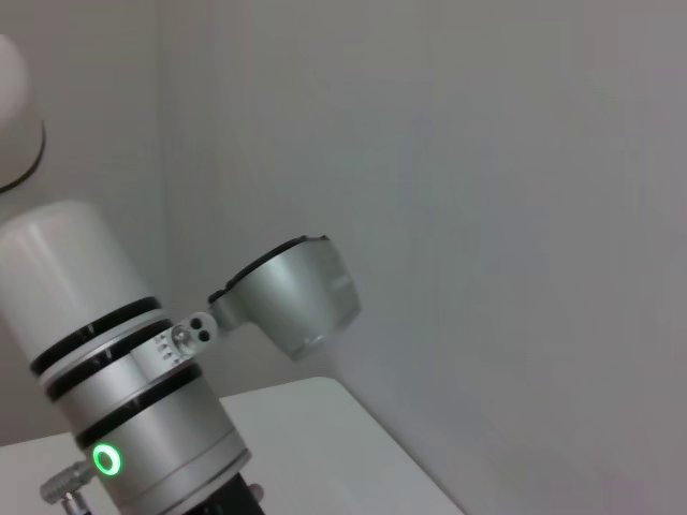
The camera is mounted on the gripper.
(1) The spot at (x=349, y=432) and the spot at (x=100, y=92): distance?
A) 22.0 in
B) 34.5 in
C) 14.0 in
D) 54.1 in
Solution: B
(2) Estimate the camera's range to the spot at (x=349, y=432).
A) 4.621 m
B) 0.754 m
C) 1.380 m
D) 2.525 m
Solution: B
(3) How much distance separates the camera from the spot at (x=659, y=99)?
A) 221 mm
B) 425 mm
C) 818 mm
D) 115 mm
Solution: B
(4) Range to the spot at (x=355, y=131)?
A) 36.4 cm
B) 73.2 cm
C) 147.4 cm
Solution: B
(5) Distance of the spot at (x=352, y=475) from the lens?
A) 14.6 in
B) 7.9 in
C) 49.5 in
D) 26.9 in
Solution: D
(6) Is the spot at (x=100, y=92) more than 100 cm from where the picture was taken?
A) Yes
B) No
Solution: A
